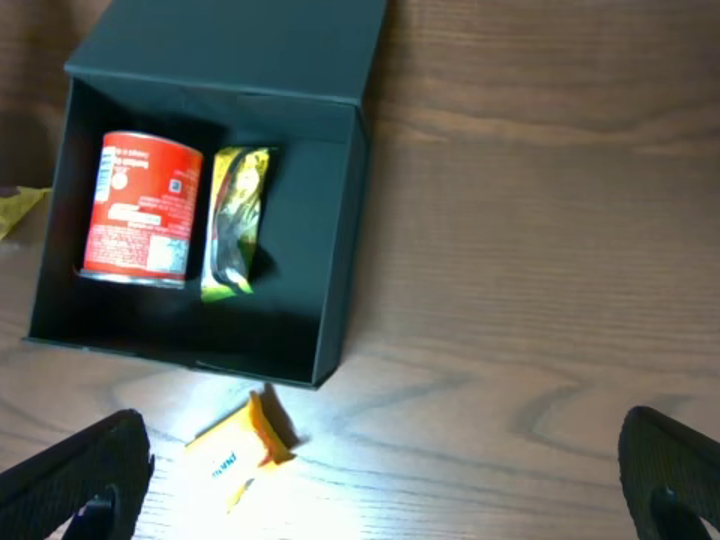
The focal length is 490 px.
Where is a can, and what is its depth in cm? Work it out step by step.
Position in the image: (149, 170)
Opposite edges: (132, 283), (153, 137)
Span in pixels = sqrt((153 - 132)^2 + (283 - 137)^2) = 148 px
Physical span ≈ 9.9 cm
Depth = focal length * physical span / span in pixels = 490 * 9.9 / 148 = 32.8 cm
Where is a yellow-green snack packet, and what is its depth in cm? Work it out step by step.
Position in the image: (242, 162)
Opposite edges: (222, 297), (244, 147)
Span in pixels = sqrt((244 - 222)^2 + (297 - 147)^2) = 152 px
Physical span ≈ 11.2 cm
Depth = focal length * physical span / span in pixels = 490 * 11.2 / 152 = 36.1 cm
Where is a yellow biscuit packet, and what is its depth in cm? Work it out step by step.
Position in the image: (239, 450)
Opposite edges: (195, 488), (271, 426)
Span in pixels = sqrt((271 - 195)^2 + (488 - 426)^2) = 98 px
Physical span ≈ 6.9 cm
Depth = focal length * physical span / span in pixels = 490 * 6.9 / 98 = 34.5 cm
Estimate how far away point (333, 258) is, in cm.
30.9
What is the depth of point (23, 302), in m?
0.399
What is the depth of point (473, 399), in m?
0.368
